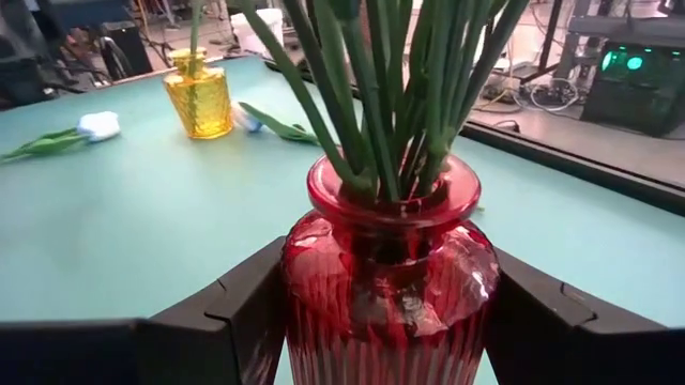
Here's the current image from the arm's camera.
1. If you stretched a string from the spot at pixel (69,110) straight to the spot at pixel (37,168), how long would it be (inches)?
Roughly 6.5 in
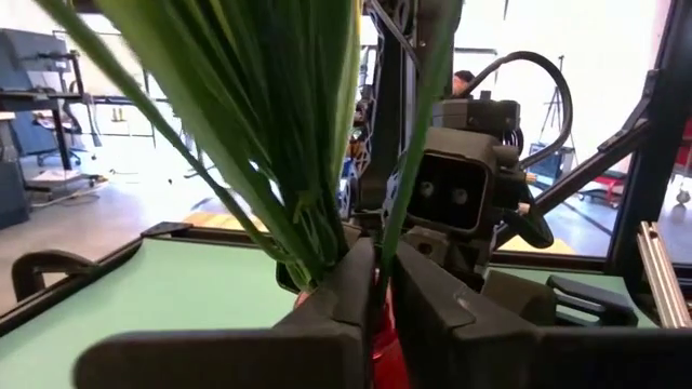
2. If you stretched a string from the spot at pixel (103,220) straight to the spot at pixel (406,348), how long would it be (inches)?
Roughly 115.9 in
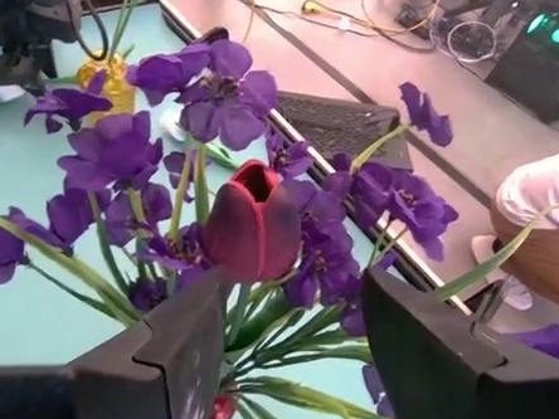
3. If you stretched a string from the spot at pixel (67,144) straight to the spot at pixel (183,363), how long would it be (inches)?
Roughly 22.0 in
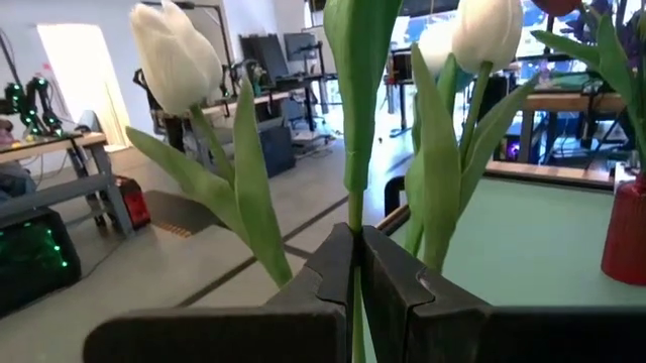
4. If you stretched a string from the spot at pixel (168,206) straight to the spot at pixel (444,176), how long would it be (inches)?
Roughly 131.8 in
